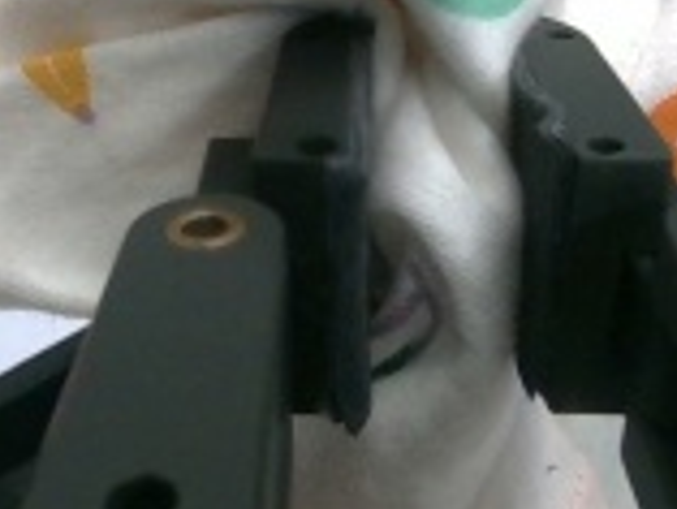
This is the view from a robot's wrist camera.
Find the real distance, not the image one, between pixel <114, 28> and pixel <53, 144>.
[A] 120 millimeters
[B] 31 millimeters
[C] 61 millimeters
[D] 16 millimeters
D
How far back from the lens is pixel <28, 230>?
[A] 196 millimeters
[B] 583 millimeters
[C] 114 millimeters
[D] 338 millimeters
C
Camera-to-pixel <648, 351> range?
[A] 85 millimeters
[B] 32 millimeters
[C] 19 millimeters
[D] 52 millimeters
A
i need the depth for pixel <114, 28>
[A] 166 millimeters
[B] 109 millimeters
B
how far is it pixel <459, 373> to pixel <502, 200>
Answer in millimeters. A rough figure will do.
18 millimeters.
